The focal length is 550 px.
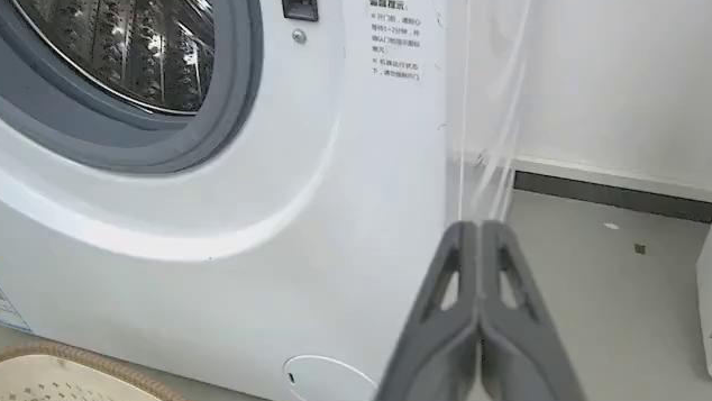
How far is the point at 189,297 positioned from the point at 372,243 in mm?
231

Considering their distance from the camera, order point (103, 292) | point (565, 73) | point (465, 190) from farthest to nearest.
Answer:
point (565, 73)
point (103, 292)
point (465, 190)

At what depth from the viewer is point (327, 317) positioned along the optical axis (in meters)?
0.511

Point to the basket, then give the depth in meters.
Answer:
[38, 392], 0.623 meters

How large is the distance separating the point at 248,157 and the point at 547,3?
0.534 meters

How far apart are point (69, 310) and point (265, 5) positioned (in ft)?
1.596

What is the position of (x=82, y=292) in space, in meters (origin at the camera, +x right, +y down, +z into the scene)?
(-0.286, 0.098, 0.652)

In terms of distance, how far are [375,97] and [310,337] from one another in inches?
10.96

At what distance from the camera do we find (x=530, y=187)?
968 mm

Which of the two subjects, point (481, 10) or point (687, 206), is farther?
point (687, 206)

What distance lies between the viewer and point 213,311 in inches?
22.66

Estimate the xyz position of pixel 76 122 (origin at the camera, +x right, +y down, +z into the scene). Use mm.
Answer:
(-247, -70, 554)

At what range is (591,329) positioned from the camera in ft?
2.339

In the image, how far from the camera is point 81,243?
58.8cm

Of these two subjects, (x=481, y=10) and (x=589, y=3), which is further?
(x=589, y=3)

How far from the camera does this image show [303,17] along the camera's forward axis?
0.361m

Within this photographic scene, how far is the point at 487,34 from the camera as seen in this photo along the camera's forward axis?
42.4 cm

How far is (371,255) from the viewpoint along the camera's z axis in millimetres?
438
